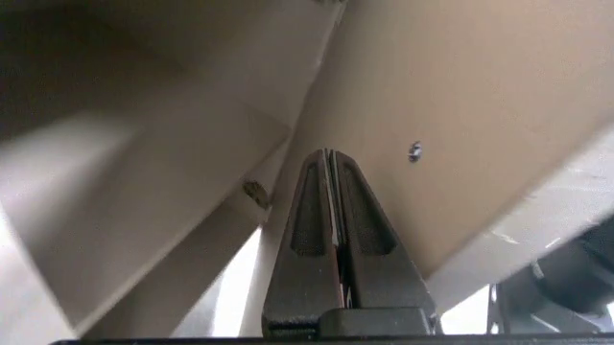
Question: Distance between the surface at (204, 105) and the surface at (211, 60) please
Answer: 0.076 m

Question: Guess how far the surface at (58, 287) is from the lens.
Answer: The depth is 0.270 m.

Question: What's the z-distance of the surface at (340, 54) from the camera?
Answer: I'd say 0.345 m.

